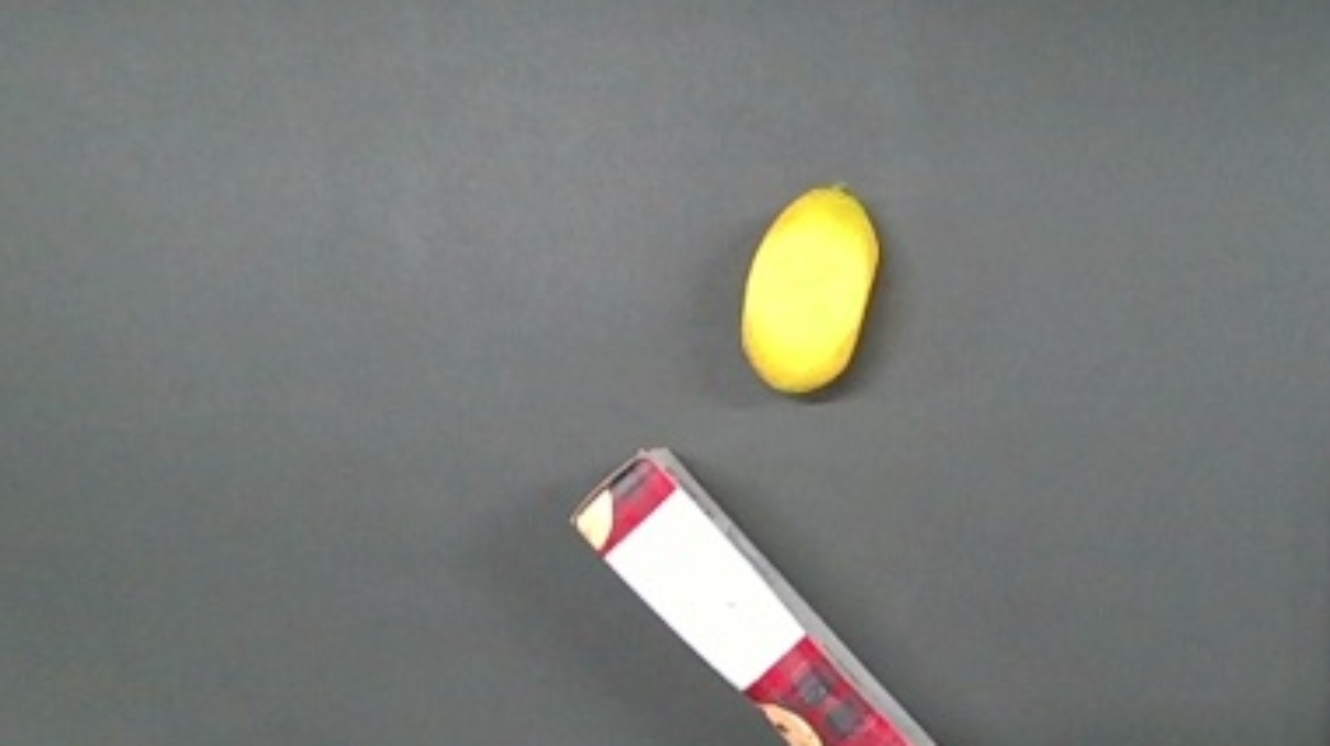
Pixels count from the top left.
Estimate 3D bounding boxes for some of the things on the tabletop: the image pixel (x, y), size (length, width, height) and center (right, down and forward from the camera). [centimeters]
1. yellow lemon: [810, 281]; [7.8, 5.0, 4.2]; [6.0, -3.3, 56.8] cm

